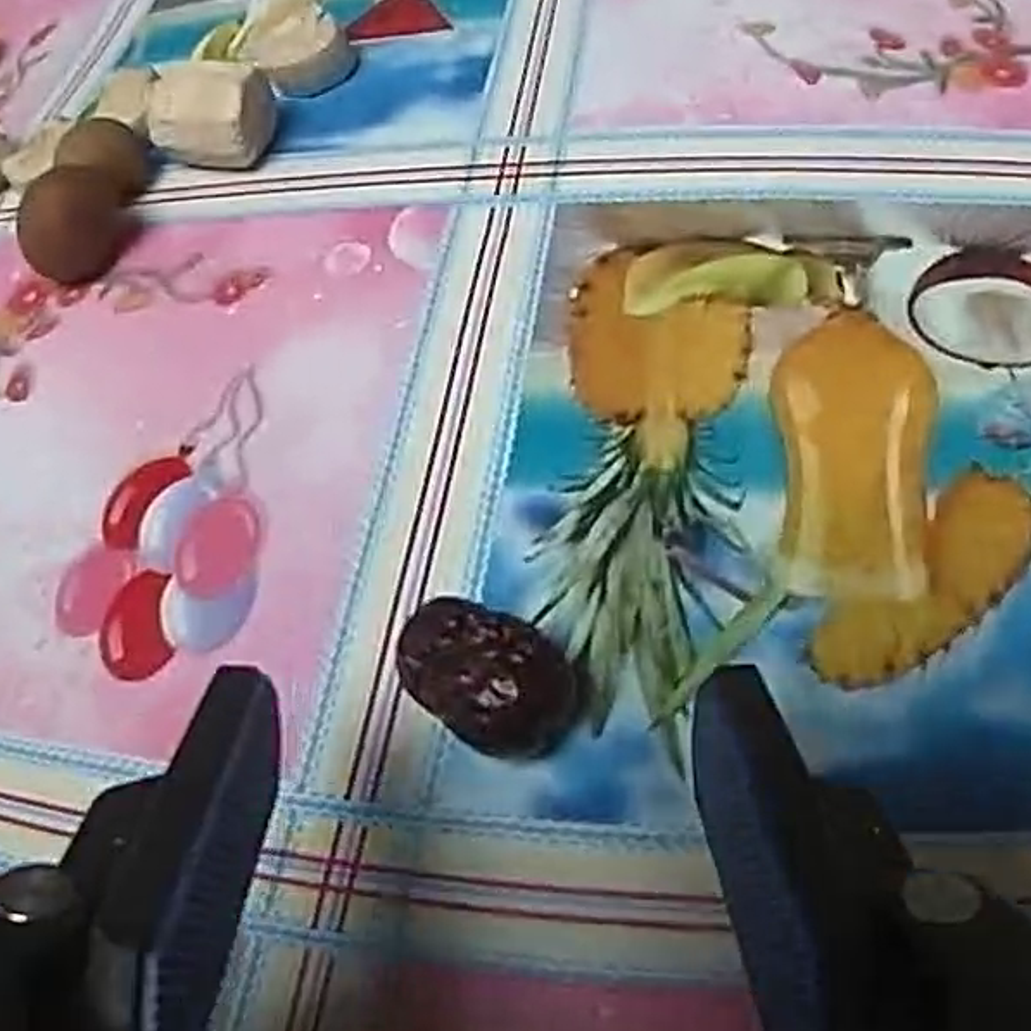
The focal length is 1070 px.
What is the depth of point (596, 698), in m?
0.149
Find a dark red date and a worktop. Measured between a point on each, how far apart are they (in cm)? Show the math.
Dark red date: at (487, 655), depth ≈ 14.3 cm
Worktop: at (838, 52), depth ≈ 23.2 cm
Difference across the image ≈ 14.7 cm
Depth difference = 23.2 − 14.3 = 8.9 cm
Total distance = √(difference across the image² + depth difference²) = √(14.7² + 8.9²) = 17.2 cm
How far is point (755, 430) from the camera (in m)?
0.173
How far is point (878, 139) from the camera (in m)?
0.211
